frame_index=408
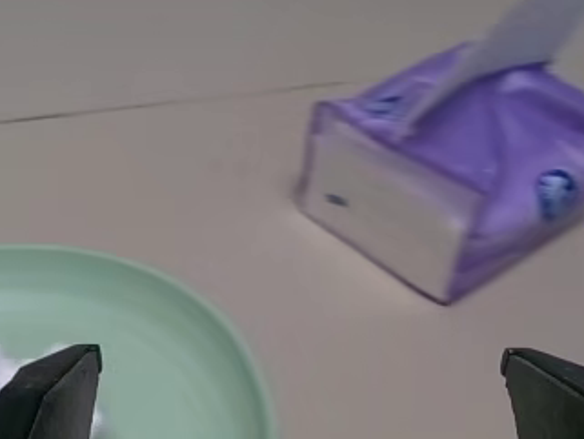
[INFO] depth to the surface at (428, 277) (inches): 12.1
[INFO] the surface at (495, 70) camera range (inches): 12.5
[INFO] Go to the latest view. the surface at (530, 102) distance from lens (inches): 12.9
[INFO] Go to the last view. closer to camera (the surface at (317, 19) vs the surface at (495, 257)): surface at (495, 257)
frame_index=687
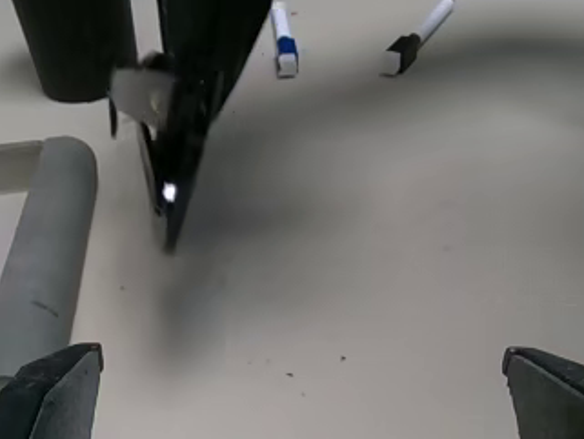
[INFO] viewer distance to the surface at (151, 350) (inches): 9.4
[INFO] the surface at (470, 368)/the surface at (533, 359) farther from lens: surface at (470, 368)
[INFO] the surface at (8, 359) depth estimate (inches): 8.0
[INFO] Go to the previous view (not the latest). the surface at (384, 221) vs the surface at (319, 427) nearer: surface at (319, 427)
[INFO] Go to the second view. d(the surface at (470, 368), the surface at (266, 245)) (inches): 3.8
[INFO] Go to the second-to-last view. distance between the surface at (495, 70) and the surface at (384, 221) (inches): 3.1
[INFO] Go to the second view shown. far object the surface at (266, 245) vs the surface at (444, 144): surface at (444, 144)
